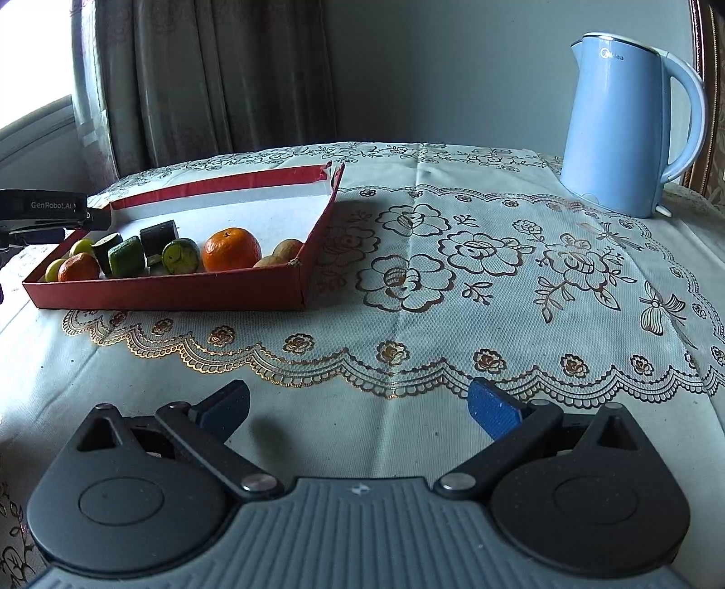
How far from the camera would you say the tray at x=181, y=292 is (cm)? Digits only.
19.9

Along the viewing direction, how far away is the surface at x=83, y=418 (cm)? Digits only.
14.4

What's the depth to the surface at x=306, y=126 (cm)? Digits only.
114.1

